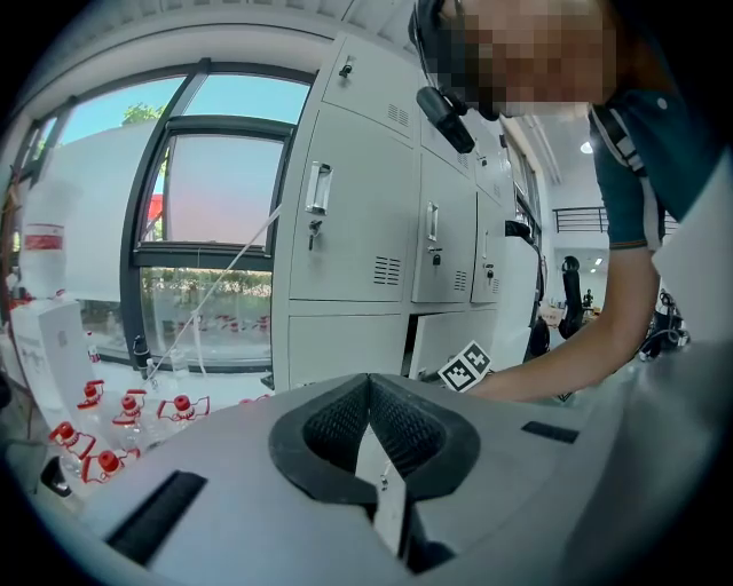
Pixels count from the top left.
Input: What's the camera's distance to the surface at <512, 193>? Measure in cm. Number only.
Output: 78.3
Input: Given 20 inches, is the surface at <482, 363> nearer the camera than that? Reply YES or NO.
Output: YES.
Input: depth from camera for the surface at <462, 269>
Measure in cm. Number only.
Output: 54.1
